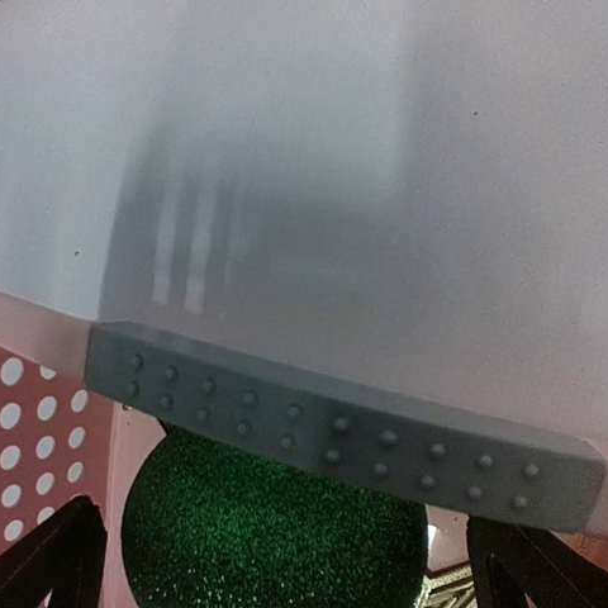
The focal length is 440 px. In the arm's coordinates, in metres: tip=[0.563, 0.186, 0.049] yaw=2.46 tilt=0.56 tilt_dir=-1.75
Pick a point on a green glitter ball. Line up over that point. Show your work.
Green glitter ball: pixel (274, 533)
Spot straight below the gripper: (285, 527)
Gap right in the picture ≈ 0.003 m
Gap up in the picture ≈ 0.008 m
Picture right, in the arm's axes = (cos(yaw), sin(yaw)) = (cos(2.46), sin(2.46)) = (-0.777, 0.630)
Picture up, in the arm's axes = (-sin(yaw), cos(yaw)) = (-0.630, -0.777)
Move = gap right · picture right + gap up · picture up = 0.003 · (-0.777, 0.630) + 0.008 · (-0.630, -0.777) = (-0.007, -0.004) m
New position = tip + move = (0.563, 0.186) + (-0.007, -0.004) = (0.556, 0.182) m
Distance to move = √((-0.007)² + (-0.004)²) = 0.008 m
Lined up before the move (within 0.02 m)? 0.008 < 0.02, so yes
